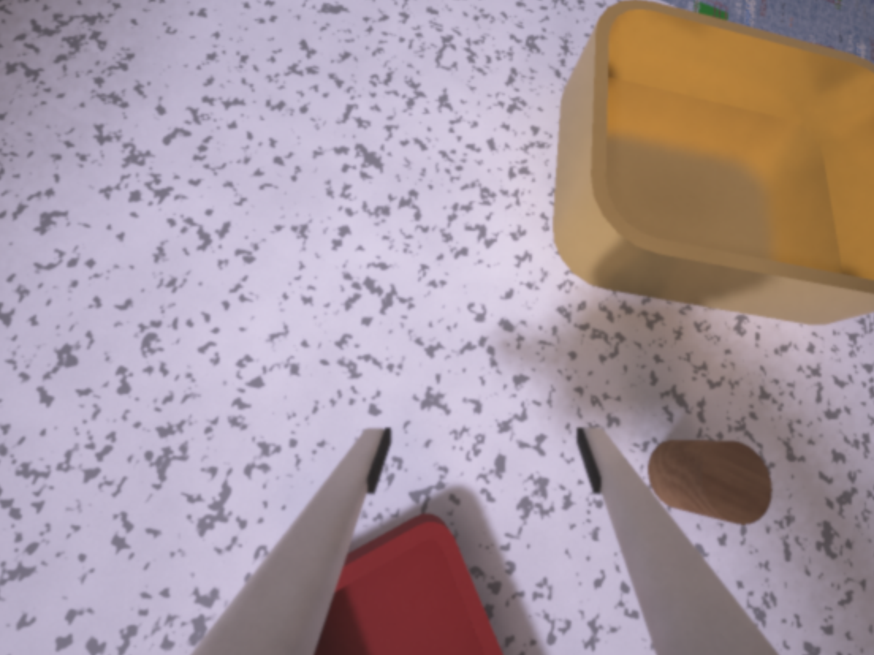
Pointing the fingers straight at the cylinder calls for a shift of 3.4 in right and 1.9 in down.
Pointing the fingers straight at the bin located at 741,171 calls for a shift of 6.1 in right and 2.4 in up.
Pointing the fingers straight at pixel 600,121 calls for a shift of 2.1 in right and 3.4 in up.
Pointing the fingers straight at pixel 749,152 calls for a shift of 6.4 in right and 2.9 in up.
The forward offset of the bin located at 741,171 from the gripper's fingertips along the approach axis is 7.0 in.
